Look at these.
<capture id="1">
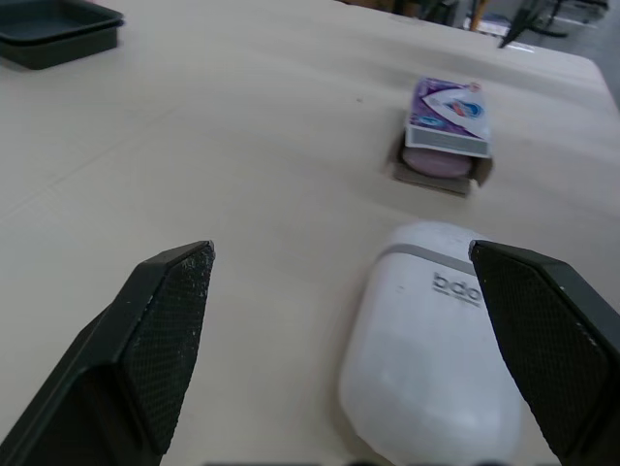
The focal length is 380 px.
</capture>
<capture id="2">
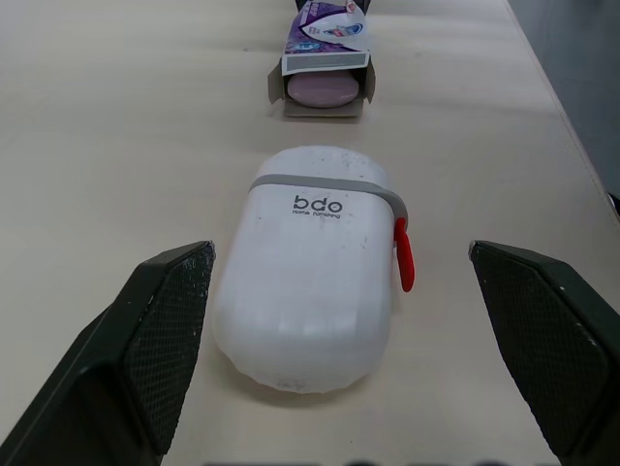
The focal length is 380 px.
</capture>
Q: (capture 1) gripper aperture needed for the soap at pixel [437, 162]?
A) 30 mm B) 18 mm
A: B) 18 mm
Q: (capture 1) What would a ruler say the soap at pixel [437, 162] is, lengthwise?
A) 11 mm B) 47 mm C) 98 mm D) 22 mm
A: B) 47 mm
